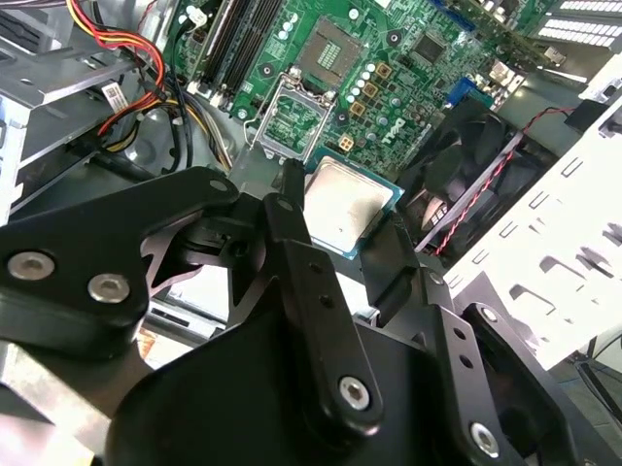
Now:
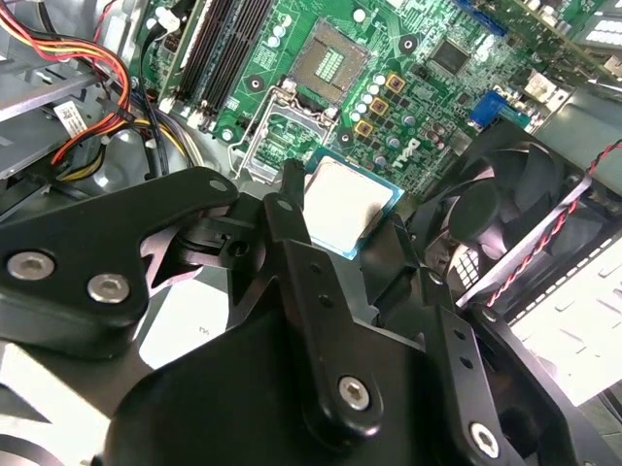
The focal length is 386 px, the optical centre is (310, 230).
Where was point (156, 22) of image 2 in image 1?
[187, 18]
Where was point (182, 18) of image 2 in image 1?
[208, 15]
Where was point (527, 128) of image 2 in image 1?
[491, 107]
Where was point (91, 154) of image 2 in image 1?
[125, 132]
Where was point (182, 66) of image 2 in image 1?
[208, 54]
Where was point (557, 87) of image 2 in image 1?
[515, 74]
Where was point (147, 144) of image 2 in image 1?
[174, 121]
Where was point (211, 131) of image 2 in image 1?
[229, 111]
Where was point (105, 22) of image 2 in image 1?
[146, 17]
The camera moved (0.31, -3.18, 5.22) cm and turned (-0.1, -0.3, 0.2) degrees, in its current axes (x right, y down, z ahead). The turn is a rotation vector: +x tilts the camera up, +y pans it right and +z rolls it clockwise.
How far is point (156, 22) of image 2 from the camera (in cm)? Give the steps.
In image 1: (187, 18)
Lens distortion: small
With the camera's turn undone = (187, 18) rotated by (0.1, 0.3, -0.2) degrees = (188, 18)
Shift in x = 188 - 156 = 32 px
Pixels from centre = 188 - 310 = -122 px
Depth = (focal length · move right - pixels from centre · move ahead) / shift = (386 · 0.31 - (-122) · 5.22) / 32 = (119.66 - (-636.84)) / 32 = 756.5 / 32 = 23.6 cm
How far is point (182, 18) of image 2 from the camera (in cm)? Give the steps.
In image 1: (208, 15)
Lens distortion: small
With the camera's turn undone = (208, 15) rotated by (0.1, 0.3, -0.2) degrees = (209, 15)
Shift in x = 209 - 182 = 27 px
Pixels from centre = 209 - 310 = -101 px
Depth = (focal length · move right - pixels from centre · move ahead) / shift = (386 · 0.31 - (-101) · 5.22) / 27 = (119.66 - (-527.22)) / 27 = 646.88 / 27 = 24.0 cm
